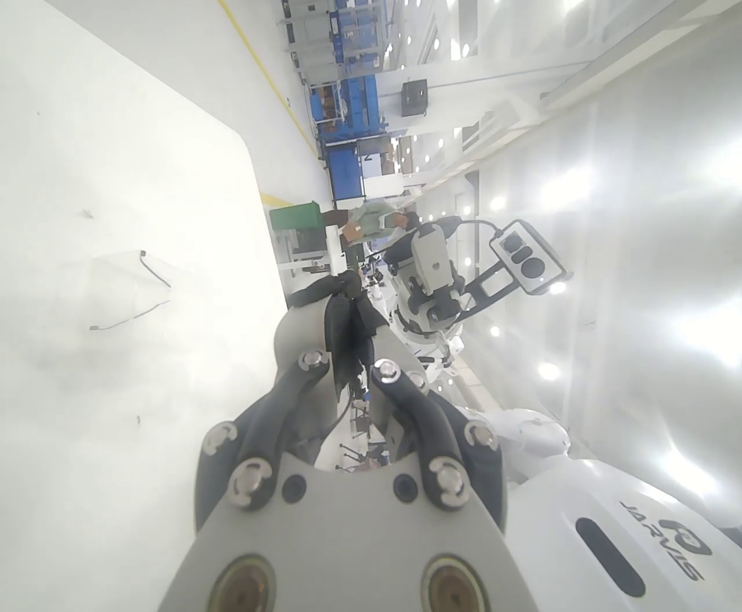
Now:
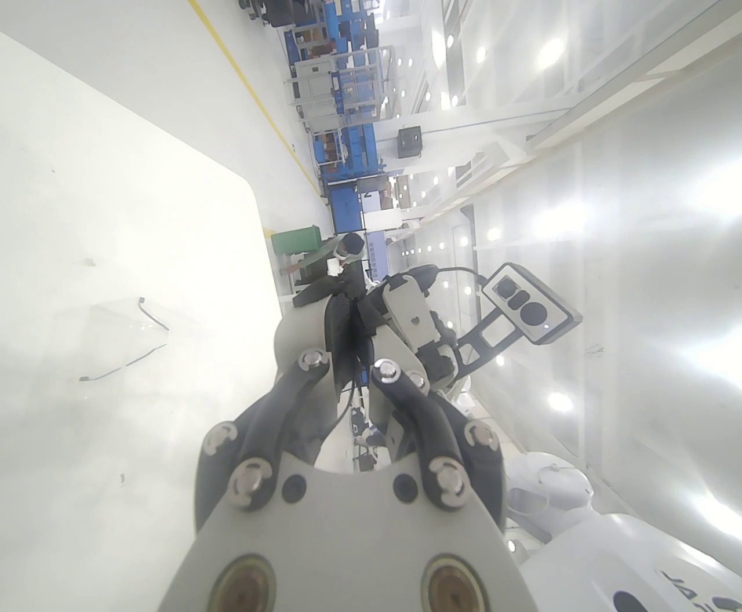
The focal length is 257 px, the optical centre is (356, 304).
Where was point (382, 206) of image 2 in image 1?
[383, 171]
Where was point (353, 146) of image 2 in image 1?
[353, 101]
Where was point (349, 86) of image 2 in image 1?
[350, 30]
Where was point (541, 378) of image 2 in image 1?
[533, 349]
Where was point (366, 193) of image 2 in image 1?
[367, 156]
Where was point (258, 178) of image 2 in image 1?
[252, 136]
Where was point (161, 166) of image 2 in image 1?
[150, 114]
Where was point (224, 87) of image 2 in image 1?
[210, 28]
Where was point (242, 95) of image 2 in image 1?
[230, 38]
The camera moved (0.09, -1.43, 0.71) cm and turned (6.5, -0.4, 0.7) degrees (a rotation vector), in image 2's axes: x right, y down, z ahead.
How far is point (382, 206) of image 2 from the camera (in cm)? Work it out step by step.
Same point in image 1: (383, 171)
Lens distortion: small
Without the rotation = (383, 171) rotated by (-6.5, 0.4, -0.7) degrees = (382, 206)
Shift in x = 382 − 382 = 0 px, too small to triangulate
Depth by eye ≈ 721.5 cm
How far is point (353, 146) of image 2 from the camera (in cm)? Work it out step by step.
Same point in image 1: (353, 101)
Lens distortion: small
Without the rotation = (353, 101) rotated by (-6.5, 0.4, -0.7) degrees = (353, 145)
Shift in y = 145 − 146 = -1 px, too small to triangulate
Depth by eye ≈ 582.0 cm
